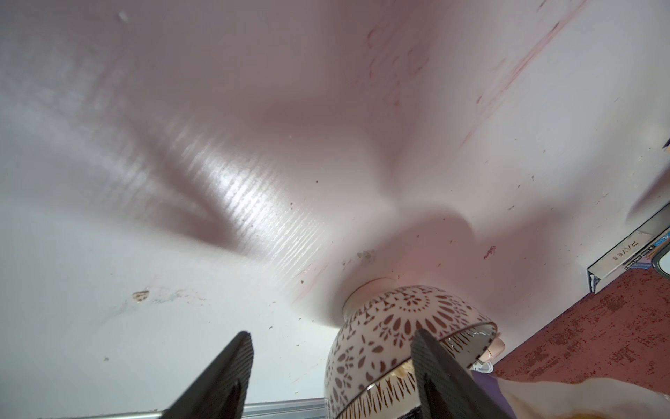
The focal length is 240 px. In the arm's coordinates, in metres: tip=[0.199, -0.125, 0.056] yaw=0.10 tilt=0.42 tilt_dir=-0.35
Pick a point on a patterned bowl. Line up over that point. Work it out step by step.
Patterned bowl: at (371, 381)
Where the gripper would land: (301, 255)
Error right in the picture ≈ 0.015 m
Error up in the picture ≈ -0.026 m
Picture right, in the arm's axes = (cos(yaw), sin(yaw)) = (cos(0.10), sin(0.10)) = (0.995, 0.100)
Picture up, in the arm's axes = (-sin(yaw), cos(yaw)) = (-0.100, 0.995)
Move = error right × picture right + error up × picture up = 0.015 × (0.995, 0.100) + (-0.026) × (-0.100, 0.995) = (0.018, -0.024) m
Target = tip + move = (0.199, -0.125) + (0.018, -0.024) = (0.217, -0.149) m
Length of the move = √(0.018² + (-0.024)²) = 0.030 m
Already lined up (within 0.02 m)? 0.030 ≥ 0.02, so no
